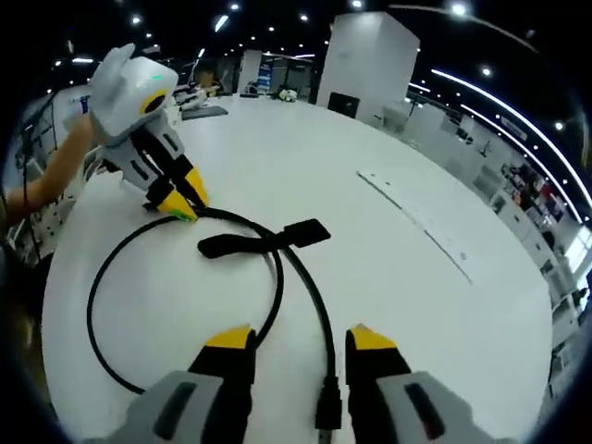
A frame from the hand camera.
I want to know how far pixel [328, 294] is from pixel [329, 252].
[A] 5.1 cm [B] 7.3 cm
[A]

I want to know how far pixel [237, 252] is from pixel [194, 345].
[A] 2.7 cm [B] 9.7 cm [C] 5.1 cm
[B]

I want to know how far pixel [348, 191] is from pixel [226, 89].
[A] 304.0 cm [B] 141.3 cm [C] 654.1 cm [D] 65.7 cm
[C]

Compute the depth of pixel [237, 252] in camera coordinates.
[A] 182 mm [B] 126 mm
[A]

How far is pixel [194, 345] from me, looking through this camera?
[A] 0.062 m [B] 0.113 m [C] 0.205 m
[B]

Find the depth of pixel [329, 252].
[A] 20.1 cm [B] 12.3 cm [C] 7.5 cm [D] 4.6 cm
[A]

